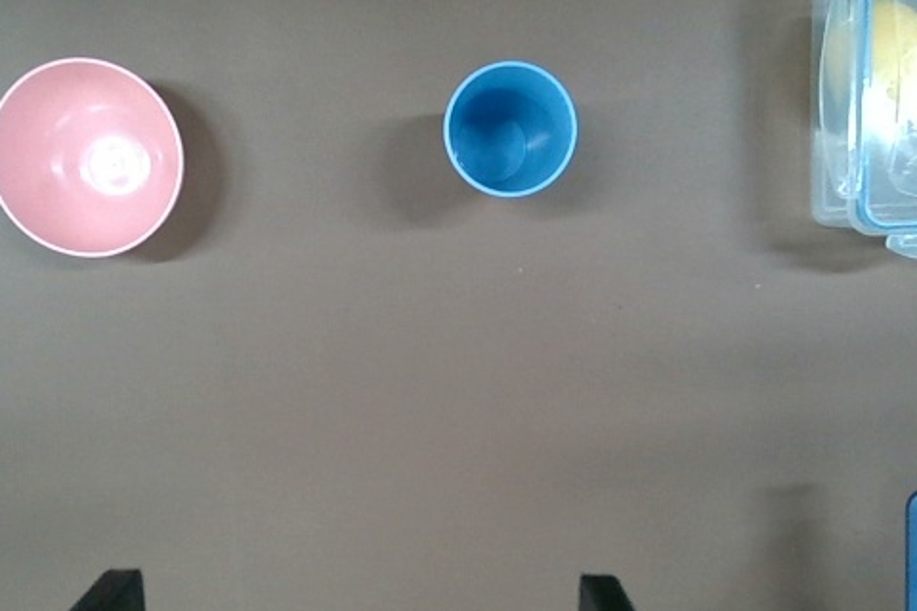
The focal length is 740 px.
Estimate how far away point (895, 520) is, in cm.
61.2
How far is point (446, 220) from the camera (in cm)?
57.4
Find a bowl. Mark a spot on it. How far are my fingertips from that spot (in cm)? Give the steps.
Where the fingertips would meet: at (368, 590), depth ~ 16.4 cm
Bowl: at (83, 138), depth ~ 54.7 cm
Ahead = object depth - fingertip depth = 54.7 - 16.4 = 38.3 cm
Right of the fingertips ~ -23.8 cm
Down from the fingertips ~ -19.6 cm
Distance = sqrt(ahead**2 + right**2 + down**2) = sqrt(38.3**2 + (-23.8)**2 + (-19.6)**2) = 49.2 cm
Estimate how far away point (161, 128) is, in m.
0.532
